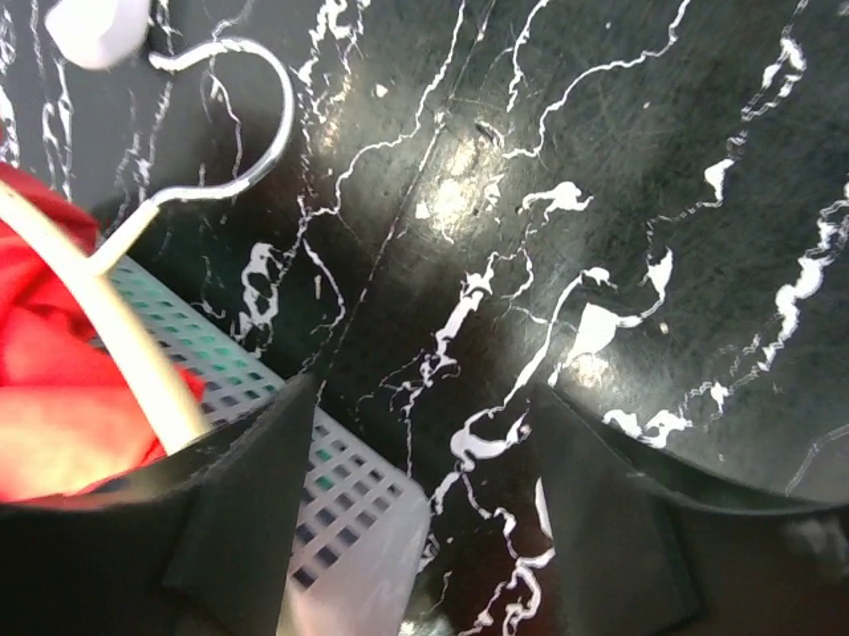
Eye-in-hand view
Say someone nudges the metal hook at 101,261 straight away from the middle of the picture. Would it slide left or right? left
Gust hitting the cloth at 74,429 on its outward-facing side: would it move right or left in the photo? right
